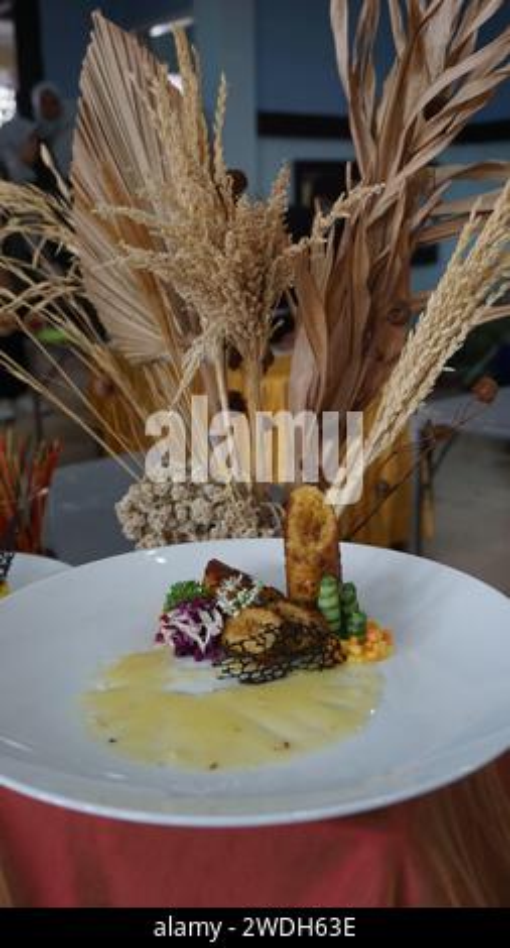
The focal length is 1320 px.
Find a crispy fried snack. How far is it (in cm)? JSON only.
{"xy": [309, 543], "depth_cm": 73.0}
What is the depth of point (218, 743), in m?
0.62
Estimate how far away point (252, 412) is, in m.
0.82
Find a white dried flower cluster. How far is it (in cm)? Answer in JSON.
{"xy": [192, 515], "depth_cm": 82.1}
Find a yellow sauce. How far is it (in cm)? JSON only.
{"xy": [224, 717], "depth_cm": 63.8}
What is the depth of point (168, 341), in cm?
83.6
